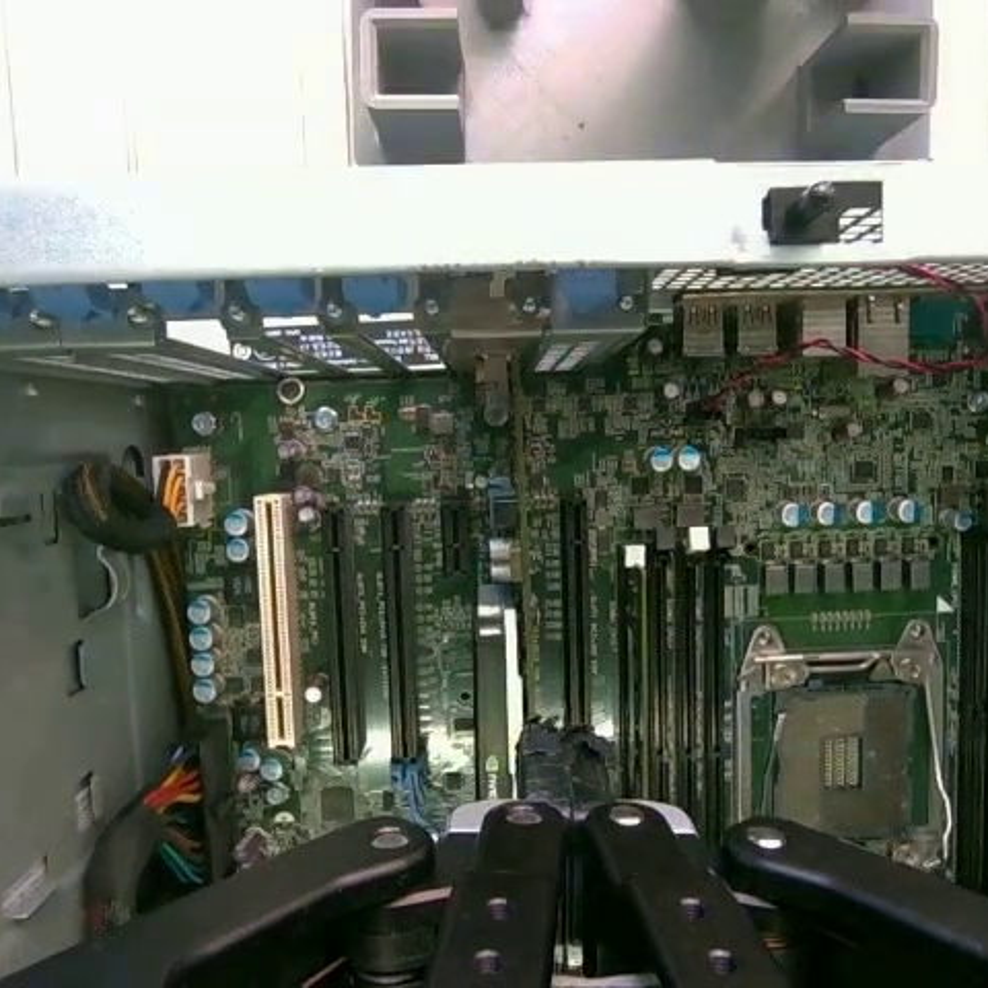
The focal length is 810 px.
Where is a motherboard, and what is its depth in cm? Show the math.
Pixel: (702, 534)
Endpoints: (189, 578), (961, 582)
Apparent span = sqrt((961 - 189)^2 + (582 - 578)^2) = 772 px
Physical span: about 27.4 cm
Distance = focal length * physical span / apparent span = 810 * 27.4 / 772 = 28.7 cm
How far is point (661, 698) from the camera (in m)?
0.288
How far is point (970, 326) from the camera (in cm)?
27.9
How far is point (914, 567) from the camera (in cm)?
28.3
